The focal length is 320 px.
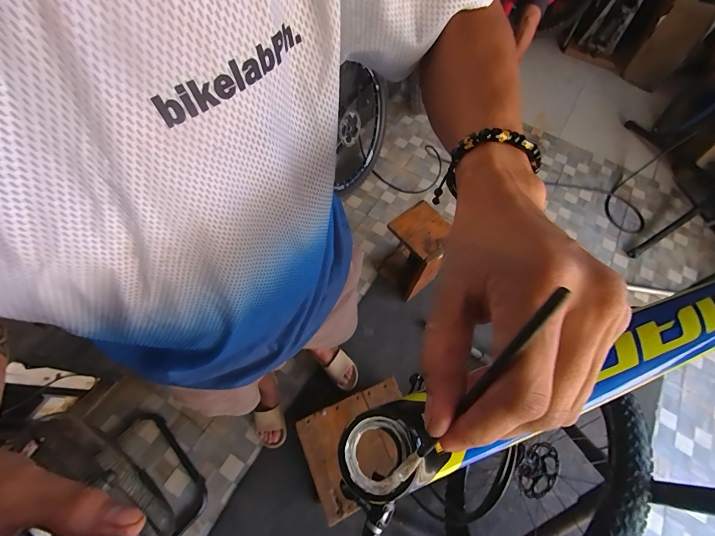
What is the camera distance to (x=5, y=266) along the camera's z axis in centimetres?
17.4

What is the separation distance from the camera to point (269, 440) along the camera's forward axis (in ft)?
4.015

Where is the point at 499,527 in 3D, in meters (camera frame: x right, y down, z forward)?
(0.491, 0.896, 1.117)

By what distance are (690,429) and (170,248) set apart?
199.8 cm

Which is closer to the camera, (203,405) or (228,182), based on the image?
(228,182)

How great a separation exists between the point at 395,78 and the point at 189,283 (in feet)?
0.921

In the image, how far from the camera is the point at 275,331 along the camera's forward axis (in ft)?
1.360

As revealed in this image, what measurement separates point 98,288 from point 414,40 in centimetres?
30.7

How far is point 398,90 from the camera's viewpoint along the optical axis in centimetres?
217.2

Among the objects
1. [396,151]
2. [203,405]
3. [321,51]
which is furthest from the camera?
[396,151]

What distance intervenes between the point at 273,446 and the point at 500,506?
854mm

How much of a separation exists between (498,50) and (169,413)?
150.3cm

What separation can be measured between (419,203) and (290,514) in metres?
1.225

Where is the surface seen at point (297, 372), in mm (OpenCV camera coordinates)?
(-253, 441, 1363)

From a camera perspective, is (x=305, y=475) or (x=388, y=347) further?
(x=388, y=347)

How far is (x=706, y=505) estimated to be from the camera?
1.758 ft

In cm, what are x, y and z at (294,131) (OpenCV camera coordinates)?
(-4.7, -10.1, 23.9)

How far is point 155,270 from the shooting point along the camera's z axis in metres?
0.226

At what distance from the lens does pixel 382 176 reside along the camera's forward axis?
6.214 feet

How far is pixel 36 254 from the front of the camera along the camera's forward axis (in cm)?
17.5

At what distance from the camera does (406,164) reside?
1.966m

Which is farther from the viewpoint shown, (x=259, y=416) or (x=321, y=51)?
(x=259, y=416)

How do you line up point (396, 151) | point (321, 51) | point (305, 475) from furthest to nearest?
point (396, 151), point (305, 475), point (321, 51)
